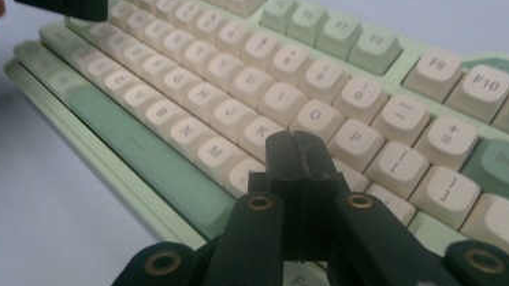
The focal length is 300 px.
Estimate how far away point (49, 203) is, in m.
0.159
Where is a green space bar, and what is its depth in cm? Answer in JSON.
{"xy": [201, 201], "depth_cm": 11.7}
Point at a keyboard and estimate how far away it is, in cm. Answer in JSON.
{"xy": [167, 86], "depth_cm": 14.9}
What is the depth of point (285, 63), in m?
0.140
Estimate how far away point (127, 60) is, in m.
0.165
